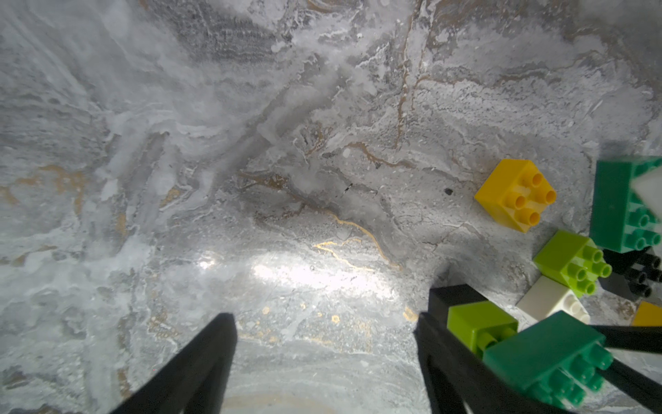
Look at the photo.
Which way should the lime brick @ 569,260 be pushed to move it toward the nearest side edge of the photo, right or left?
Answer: right
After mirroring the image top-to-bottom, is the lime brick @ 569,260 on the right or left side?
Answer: right
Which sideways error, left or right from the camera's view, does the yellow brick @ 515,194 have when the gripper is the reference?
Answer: right
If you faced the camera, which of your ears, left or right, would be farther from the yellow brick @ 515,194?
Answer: right
